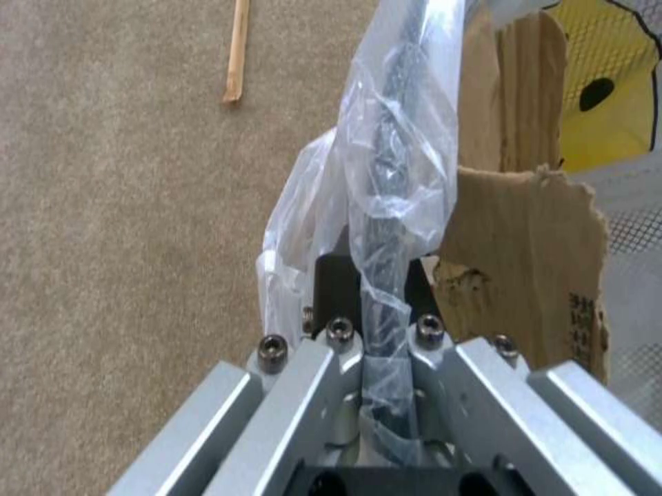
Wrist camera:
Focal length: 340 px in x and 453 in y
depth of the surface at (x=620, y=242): Roughly 19.9 cm
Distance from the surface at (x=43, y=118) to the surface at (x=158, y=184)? Roughly 15.9 cm
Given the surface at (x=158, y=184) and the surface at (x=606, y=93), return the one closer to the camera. The surface at (x=606, y=93)
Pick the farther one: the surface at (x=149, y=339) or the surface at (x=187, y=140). The surface at (x=187, y=140)
